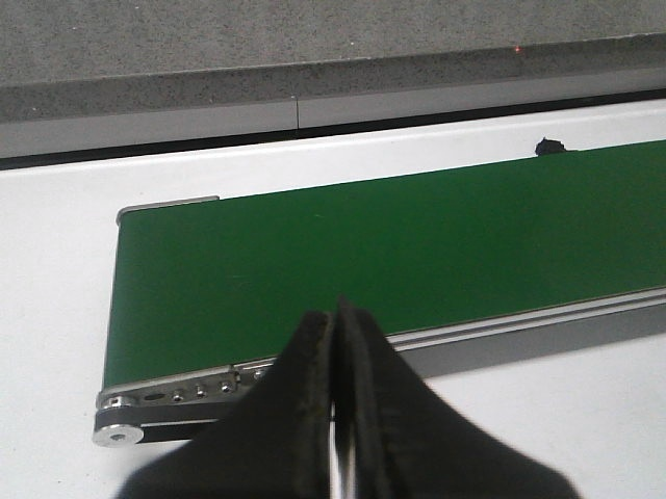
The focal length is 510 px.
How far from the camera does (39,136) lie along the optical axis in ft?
1.72

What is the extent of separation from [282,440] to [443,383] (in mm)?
338

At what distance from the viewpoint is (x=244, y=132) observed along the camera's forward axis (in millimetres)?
567

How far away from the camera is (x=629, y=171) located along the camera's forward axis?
1.434 feet

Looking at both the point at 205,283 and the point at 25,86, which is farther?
the point at 25,86

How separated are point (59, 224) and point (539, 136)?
51.1 centimetres

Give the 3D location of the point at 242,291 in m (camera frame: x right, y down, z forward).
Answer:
(-0.063, 0.045, 0.354)

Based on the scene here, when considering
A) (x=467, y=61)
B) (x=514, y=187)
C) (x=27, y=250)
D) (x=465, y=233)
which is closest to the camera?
(x=465, y=233)

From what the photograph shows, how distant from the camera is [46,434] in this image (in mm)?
352

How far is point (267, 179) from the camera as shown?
1.749ft

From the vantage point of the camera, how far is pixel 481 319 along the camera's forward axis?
0.34 m

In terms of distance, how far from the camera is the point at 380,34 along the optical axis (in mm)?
550

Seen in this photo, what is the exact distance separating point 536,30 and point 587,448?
421 millimetres

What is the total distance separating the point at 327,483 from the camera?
6.7 centimetres

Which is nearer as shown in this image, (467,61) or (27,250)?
(27,250)

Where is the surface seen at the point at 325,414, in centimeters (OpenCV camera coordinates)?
(-0.1, 2.8, 7.7)

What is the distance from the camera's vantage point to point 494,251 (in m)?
0.38

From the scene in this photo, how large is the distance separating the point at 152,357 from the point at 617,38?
0.56m

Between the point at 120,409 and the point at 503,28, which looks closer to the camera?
the point at 120,409

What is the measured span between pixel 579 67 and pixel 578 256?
0.30 metres

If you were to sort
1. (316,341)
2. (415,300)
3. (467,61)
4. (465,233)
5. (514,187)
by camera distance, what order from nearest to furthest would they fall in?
(316,341)
(415,300)
(465,233)
(514,187)
(467,61)

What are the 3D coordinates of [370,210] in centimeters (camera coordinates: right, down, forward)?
(3.0, -1.3, 40.8)

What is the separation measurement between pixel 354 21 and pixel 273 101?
132mm
